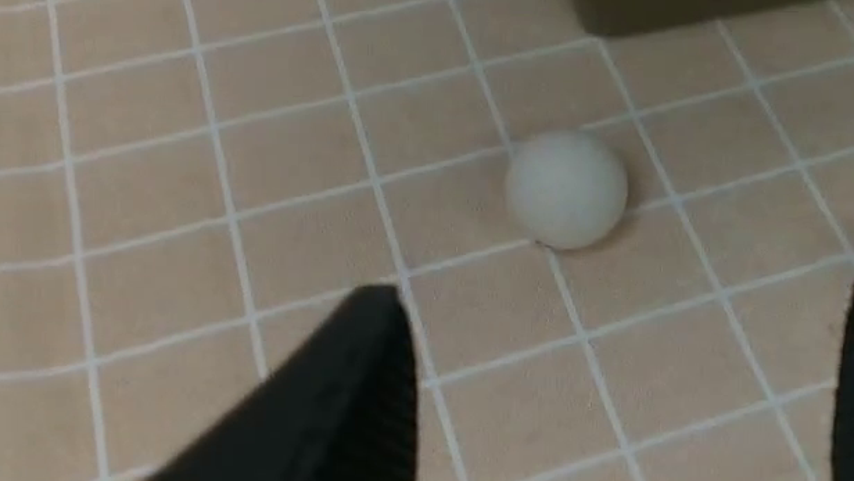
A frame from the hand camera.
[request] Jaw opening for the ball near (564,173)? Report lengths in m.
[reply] 0.039
